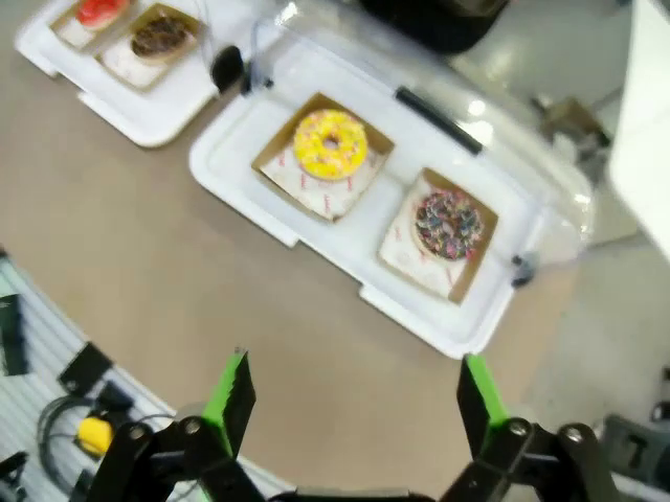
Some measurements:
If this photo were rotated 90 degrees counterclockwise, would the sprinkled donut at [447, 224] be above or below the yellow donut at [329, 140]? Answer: above
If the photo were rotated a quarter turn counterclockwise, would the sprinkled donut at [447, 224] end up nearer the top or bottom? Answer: top
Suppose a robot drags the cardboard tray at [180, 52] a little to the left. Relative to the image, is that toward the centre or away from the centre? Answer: away from the centre
